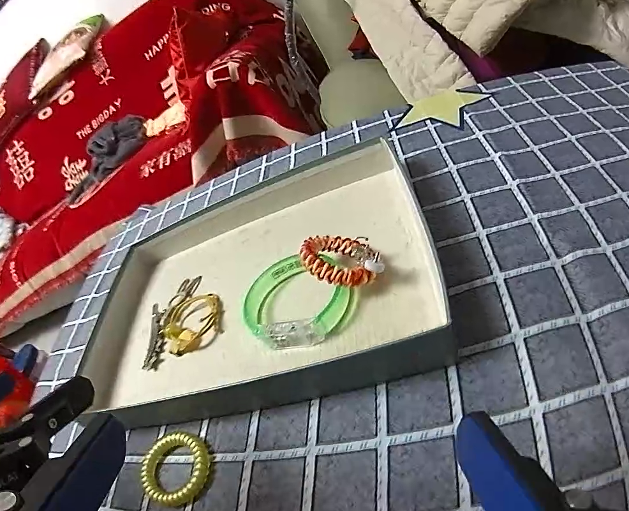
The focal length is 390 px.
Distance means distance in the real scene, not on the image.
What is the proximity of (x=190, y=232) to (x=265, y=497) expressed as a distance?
0.923ft

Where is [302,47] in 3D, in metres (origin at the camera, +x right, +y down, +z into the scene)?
(-0.033, -0.814, 1.378)

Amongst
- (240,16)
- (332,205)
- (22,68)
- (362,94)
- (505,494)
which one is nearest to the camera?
(505,494)

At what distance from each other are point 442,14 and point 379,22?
0.554ft

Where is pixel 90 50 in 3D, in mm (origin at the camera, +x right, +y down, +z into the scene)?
(-968, -961, 1383)

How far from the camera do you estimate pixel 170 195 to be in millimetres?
1087

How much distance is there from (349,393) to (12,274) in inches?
70.74

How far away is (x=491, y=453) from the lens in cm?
8.4

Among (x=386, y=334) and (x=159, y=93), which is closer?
(x=386, y=334)

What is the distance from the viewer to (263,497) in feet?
0.587

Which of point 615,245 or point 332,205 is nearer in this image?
point 615,245

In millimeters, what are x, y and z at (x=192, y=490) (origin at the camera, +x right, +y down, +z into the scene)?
(-71, 137, 193)

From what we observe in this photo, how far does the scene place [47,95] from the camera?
1.476 metres

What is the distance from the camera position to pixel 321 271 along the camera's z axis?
0.244m

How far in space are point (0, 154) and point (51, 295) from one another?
40.85 inches

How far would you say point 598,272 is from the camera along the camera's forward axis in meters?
0.188

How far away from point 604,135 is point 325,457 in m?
0.339

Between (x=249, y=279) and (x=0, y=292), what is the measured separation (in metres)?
1.821

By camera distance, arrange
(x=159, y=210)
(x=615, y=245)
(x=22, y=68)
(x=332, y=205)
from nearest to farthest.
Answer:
(x=615, y=245) → (x=332, y=205) → (x=159, y=210) → (x=22, y=68)

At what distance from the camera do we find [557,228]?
0.731 feet

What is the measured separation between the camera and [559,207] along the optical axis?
0.234 meters

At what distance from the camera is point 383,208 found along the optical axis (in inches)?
12.25

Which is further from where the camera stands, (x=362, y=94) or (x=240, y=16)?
(x=240, y=16)
